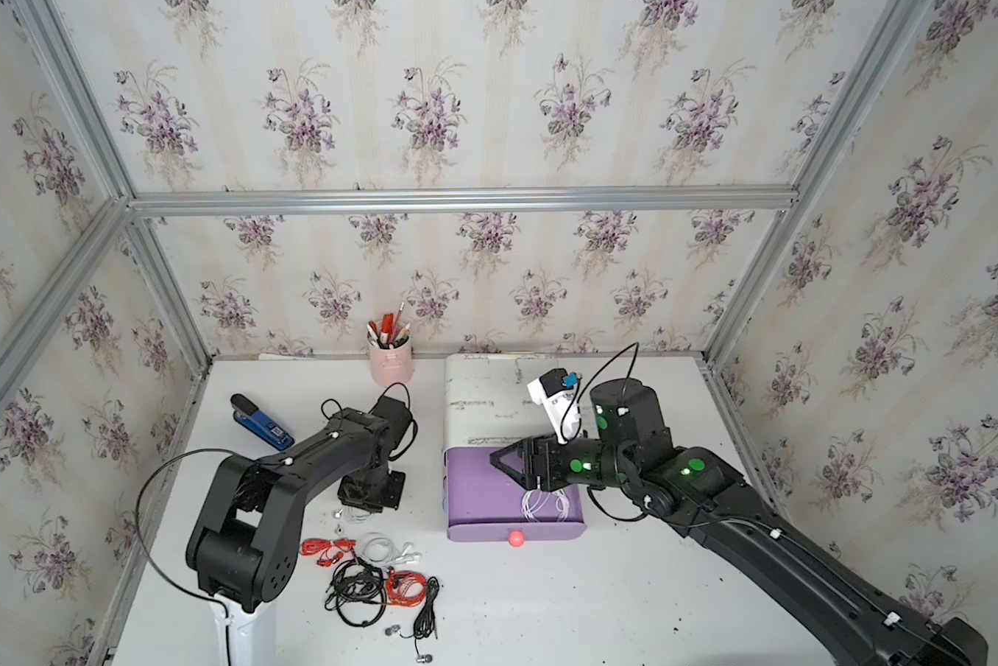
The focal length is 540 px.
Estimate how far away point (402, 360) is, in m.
1.114
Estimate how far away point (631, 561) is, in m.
0.924
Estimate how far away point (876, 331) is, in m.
0.837
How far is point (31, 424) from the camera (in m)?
0.764
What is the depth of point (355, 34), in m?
0.798
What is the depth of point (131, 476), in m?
0.997
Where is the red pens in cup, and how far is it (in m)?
(386, 333), 1.137 m
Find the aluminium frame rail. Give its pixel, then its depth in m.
(143, 204), 0.953 m
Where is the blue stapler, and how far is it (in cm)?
(246, 412), 107.5 cm
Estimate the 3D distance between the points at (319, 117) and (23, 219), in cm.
45.7
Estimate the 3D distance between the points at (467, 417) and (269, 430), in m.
0.437
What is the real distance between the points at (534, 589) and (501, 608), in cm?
6.8
